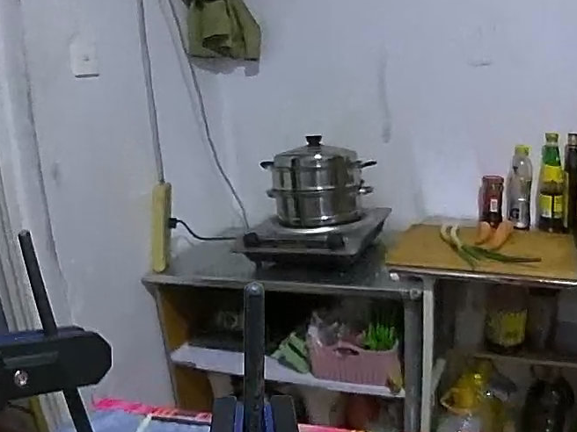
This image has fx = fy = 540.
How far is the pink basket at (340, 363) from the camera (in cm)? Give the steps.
Physical size ≈ 22.6 cm
Edges: (310, 357), (400, 368)
Size in the image = √((400 − 310)² + (368 − 357)²) = 91 px
Distance = focal length × physical size / size in the image = 540 × 22.6 / 91 = 134.1 cm
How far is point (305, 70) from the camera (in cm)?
158.7
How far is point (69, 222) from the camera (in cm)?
124.0
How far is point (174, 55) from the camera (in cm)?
150.0
